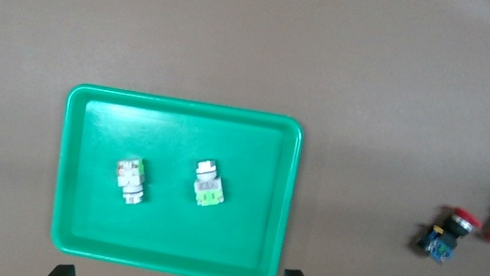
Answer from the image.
Prompt: Would a ruler show the green tray as wider than 70cm? Yes or no?
Response: no

